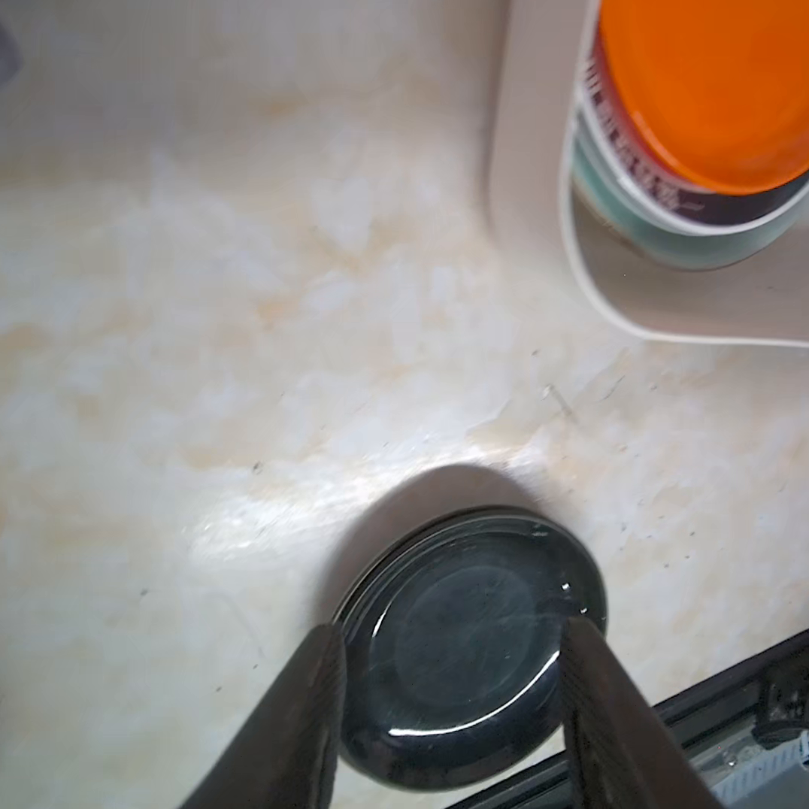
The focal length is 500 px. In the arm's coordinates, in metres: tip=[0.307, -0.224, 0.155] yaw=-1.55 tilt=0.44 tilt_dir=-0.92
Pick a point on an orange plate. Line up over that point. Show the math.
Orange plate: pixel (743, 28)
Going straight down, the gripper lands at: (325, 425)
Gap right in the image ≈ 0.177 m
Gap up in the image ≈ 0.157 m
Image right, in the arm's axes = (cos(yaw), sin(yaw)) = (cos(-1.55), sin(-1.55)) = (0.021, -1.000)
Image up, in the arm's axes = (-sin(yaw), cos(yaw)) = (1.000, 0.021)
Move = gap right × image right + gap up × image up = 0.177 × (0.021, -1.000) + 0.157 × (1.000, 0.021) = (0.161, -0.174) m
Goal = tip + move = (0.307, -0.224) + (0.161, -0.174) = (0.468, -0.398) m
Distance to move = √(0.161² + (-0.174)²) = 0.237 m
Lined up before the move (within 0.02 m)? 0.237 ≥ 0.02, so no
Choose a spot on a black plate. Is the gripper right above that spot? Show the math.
Black plate: pixel (452, 618)
Going straight down, the gripper lands at: (325, 425)
Gap right in the image ≈ 0.060 m
Gap up in the image ≈ -0.104 m
Image right, in the arm's axes = (cos(yaw), sin(yaw)) = (cos(-1.55), sin(-1.55)) = (0.021, -1.000)
Image up, in the arm's axes = (-sin(yaw), cos(yaw)) = (1.000, 0.021)
Move = gap right × image right + gap up × image up = 0.060 × (0.021, -1.000) + (-0.104) × (1.000, 0.021) = (-0.103, -0.062) m
Goal = tip + move = (0.307, -0.224) + (-0.103, -0.062) = (0.204, -0.286) m
Distance to move = √((-0.103)² + (-0.062)²) = 0.120 m
Lined up (within 0.02 m)? 0.120 ≥ 0.02, so no
